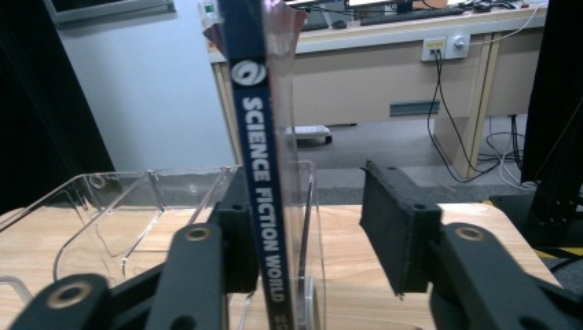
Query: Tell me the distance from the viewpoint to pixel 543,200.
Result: ~1.11 m.
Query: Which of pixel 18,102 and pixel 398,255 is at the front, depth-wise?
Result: Pixel 398,255.
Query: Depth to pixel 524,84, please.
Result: ~1.24 m.
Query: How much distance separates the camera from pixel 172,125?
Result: ~1.56 m.
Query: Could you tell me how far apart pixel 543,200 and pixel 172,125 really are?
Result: ~1.66 m.
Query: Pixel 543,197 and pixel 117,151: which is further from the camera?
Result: Pixel 117,151.
